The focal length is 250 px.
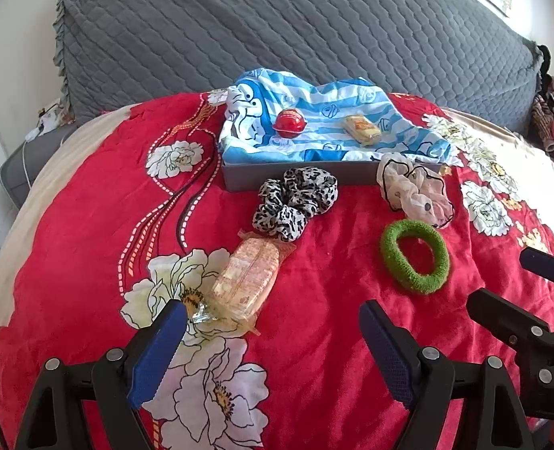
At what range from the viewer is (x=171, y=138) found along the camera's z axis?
360 millimetres

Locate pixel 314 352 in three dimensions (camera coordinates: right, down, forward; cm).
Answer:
(2.9, 9.6, 16.8)

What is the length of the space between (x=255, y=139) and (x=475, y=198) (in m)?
0.356

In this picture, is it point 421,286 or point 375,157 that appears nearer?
point 421,286

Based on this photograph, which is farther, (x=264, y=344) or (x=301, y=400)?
(x=264, y=344)

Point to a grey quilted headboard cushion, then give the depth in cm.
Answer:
(279, 33), 52.2 cm

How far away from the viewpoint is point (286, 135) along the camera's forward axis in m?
0.365

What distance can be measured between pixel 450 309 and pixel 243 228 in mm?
224

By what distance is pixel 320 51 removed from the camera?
1.857ft

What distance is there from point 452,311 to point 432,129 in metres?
0.416

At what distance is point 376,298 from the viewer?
19.4 cm

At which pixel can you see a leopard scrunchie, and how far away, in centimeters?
(295,203), 24.7 centimeters

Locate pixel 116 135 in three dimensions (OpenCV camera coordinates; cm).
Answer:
(-30.5, -17.5, 37.8)

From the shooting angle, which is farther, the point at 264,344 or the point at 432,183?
the point at 432,183

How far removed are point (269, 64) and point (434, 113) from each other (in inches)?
17.84

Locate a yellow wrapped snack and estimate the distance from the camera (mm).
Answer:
[361,130], 357 mm

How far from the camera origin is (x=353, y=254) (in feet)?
0.755

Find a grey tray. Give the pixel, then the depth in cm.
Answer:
[243, 177], 28.4 cm

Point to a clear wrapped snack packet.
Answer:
(247, 279)

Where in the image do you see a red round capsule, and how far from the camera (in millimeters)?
(289,123), 354 millimeters

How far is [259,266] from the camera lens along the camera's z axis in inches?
7.94

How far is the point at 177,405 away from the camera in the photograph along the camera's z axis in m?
0.129

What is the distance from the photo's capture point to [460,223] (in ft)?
0.829
